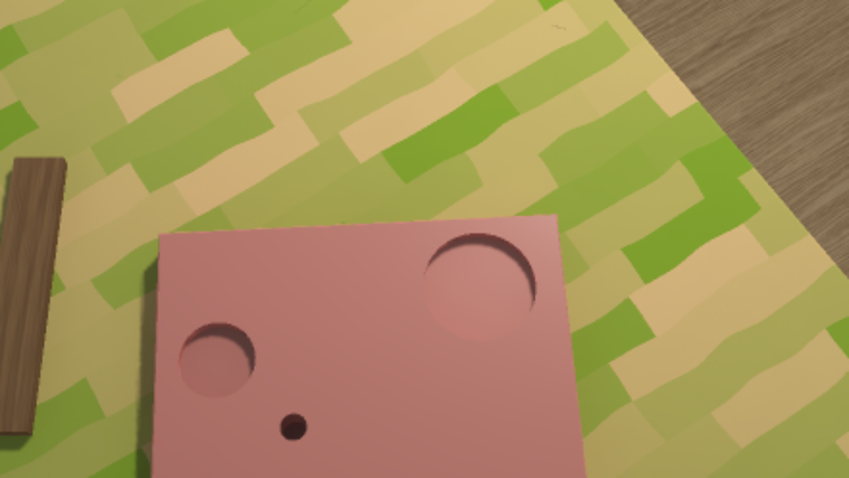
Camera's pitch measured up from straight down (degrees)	21
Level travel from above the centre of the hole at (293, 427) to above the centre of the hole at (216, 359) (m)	0.034
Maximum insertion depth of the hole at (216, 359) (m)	0.004
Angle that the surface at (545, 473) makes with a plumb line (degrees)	90
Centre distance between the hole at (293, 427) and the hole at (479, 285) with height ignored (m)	0.076
